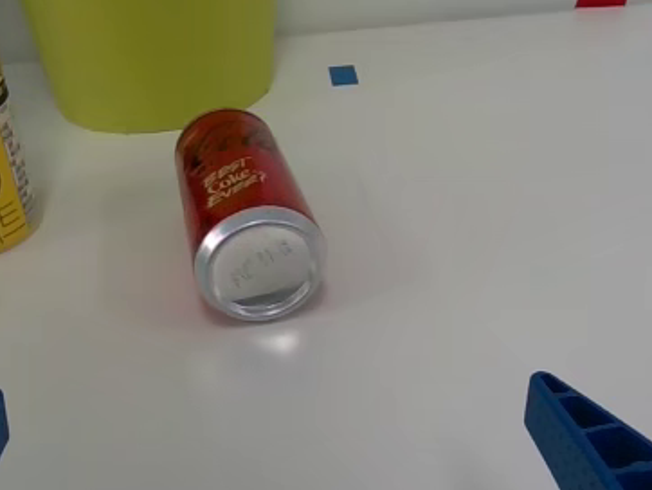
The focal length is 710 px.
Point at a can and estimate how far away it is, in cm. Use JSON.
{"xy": [249, 211], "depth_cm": 26.5}
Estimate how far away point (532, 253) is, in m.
0.32
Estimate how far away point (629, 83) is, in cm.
46.8
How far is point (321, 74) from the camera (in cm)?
52.3
